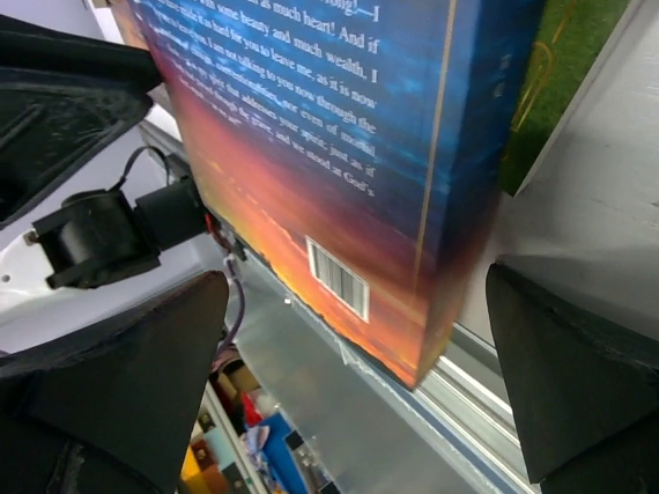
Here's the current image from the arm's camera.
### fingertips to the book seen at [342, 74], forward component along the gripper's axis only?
10 millimetres

